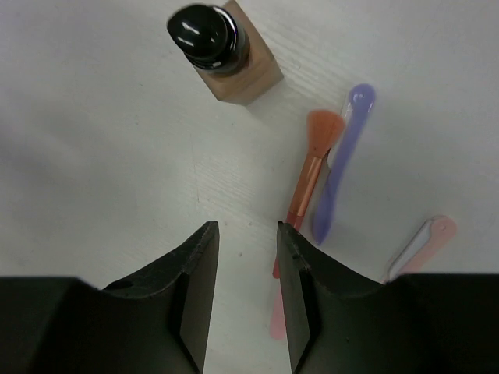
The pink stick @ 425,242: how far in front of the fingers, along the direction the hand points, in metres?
0.02 m
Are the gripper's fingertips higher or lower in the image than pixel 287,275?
Higher
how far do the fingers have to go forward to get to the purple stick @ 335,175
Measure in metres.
0.05 m
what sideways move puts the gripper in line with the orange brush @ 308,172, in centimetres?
4 cm right
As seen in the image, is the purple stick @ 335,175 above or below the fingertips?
Above
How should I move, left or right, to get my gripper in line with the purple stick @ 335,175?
Right
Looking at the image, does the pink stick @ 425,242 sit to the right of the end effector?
Yes
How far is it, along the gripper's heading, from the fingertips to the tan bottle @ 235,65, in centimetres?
3 cm
